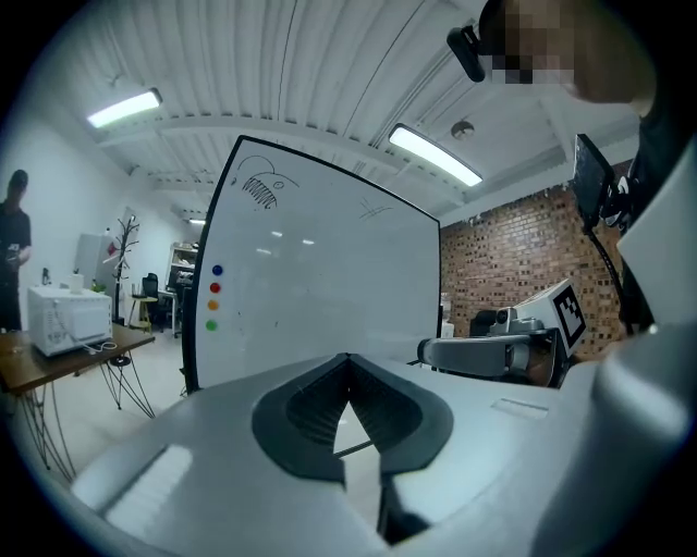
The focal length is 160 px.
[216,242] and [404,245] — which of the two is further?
[404,245]

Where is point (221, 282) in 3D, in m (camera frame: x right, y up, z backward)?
(-0.375, -0.020, -0.418)

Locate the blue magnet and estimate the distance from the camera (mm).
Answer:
(216, 271), 410 mm

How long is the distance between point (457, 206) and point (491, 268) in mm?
1204

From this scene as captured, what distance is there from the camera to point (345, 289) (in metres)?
0.63

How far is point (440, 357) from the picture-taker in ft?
0.40

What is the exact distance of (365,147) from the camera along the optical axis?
165.3cm

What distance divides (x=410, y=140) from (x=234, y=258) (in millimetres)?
1557

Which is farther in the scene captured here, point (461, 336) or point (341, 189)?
point (461, 336)

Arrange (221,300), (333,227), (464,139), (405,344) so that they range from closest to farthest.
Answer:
1. (221,300)
2. (333,227)
3. (405,344)
4. (464,139)

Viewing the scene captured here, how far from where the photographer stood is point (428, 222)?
0.95 meters

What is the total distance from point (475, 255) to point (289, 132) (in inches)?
111.14

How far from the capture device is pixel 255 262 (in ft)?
1.55

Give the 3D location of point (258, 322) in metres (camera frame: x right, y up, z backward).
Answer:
(-0.278, -0.147, -0.465)

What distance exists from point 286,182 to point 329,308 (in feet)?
1.60

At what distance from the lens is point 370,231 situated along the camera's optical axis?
706 mm

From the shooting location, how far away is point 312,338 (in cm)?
54.6

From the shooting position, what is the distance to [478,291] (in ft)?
6.33
